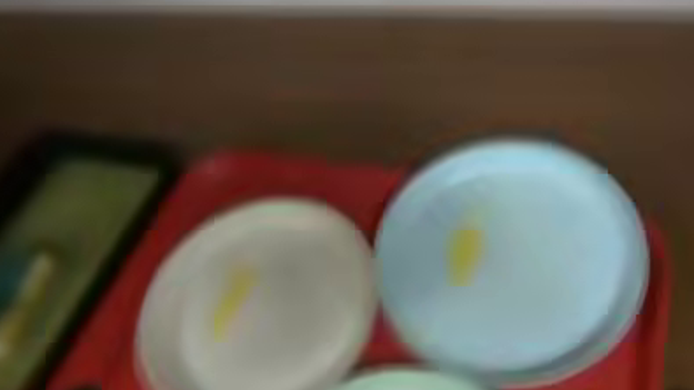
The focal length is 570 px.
[request] The point at x=624, y=178 or the point at x=440, y=102: which one is farther away from the camera?
[reply] The point at x=440, y=102
[request] At what distance from the camera does the point at x=693, y=273 appear (centimeters)?
[reply] 38cm
[request] Along the optical axis, what's the offset from the point at x=482, y=109 to the point at x=301, y=28 (centimeters)?
[reply] 15cm
[request] State how much farther from the camera the point at x=687, y=129 is than the point at x=436, y=369. Use centimeters.
[reply] 8cm
[request] dist the point at x=440, y=102 to the point at x=693, y=273 (centimeters)?
[reply] 26cm
